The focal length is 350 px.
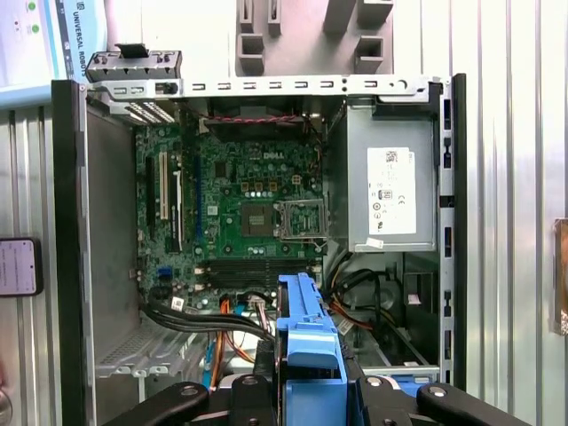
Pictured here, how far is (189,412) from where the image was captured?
97mm

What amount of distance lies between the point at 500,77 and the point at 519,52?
0.041 m

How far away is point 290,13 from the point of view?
1.508ft

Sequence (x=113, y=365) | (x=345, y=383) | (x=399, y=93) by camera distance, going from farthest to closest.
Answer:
1. (x=113, y=365)
2. (x=399, y=93)
3. (x=345, y=383)

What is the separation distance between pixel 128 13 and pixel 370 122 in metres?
0.377

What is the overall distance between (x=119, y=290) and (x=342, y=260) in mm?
271

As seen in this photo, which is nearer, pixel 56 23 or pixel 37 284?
pixel 56 23

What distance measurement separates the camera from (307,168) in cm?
45.5

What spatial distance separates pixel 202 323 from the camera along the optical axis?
15.45 inches

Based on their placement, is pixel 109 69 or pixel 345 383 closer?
pixel 345 383

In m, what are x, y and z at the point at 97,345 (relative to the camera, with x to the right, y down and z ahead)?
(-0.183, 0.126, 0.341)

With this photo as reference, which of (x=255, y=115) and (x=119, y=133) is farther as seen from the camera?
(x=119, y=133)

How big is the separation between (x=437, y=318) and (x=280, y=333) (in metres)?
0.227

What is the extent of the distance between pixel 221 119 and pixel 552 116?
448 mm

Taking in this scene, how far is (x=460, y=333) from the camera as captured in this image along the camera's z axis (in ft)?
1.005

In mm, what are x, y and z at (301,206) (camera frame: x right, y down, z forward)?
(22, -14, 454)

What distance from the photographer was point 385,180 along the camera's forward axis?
1.035ft

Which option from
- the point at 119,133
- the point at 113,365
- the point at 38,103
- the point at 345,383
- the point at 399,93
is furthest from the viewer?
the point at 38,103

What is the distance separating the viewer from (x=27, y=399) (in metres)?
0.483

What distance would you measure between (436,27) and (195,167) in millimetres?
371

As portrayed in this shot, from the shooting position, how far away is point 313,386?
118 mm

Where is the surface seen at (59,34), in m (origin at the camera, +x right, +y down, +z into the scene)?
(-0.281, -0.229, 0.435)

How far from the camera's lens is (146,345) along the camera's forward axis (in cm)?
39.0
